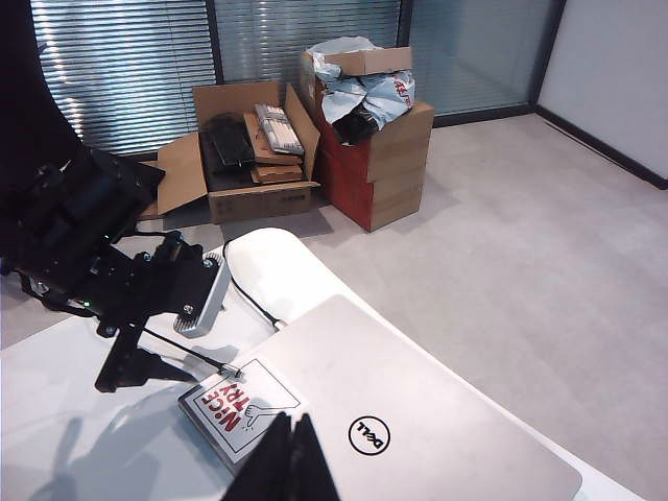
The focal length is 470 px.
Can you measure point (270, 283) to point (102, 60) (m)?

roughly 1.79 meters

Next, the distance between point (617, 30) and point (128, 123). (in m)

roughly 2.31 meters

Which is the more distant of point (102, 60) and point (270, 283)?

point (102, 60)

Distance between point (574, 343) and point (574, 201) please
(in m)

roughly 0.87 meters

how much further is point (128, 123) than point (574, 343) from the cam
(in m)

roughly 0.69 meters

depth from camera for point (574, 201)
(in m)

roughly 2.09 meters

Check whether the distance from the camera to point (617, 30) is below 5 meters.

yes

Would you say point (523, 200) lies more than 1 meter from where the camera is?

yes

